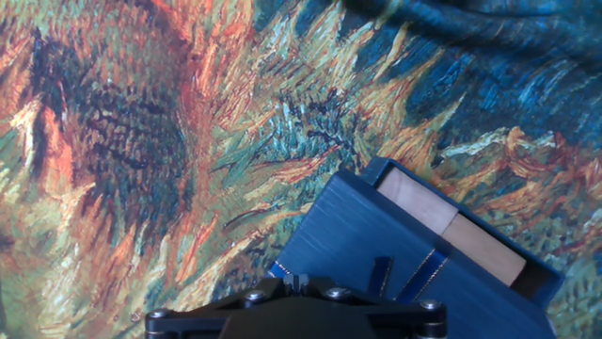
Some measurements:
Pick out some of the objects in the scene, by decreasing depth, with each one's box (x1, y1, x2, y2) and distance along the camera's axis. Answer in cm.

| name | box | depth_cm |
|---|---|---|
| wooden block | [442, 214, 526, 286] | 29.8 |
| wooden block | [377, 169, 458, 235] | 29.6 |
| blue gift box | [269, 158, 563, 339] | 25.9 |

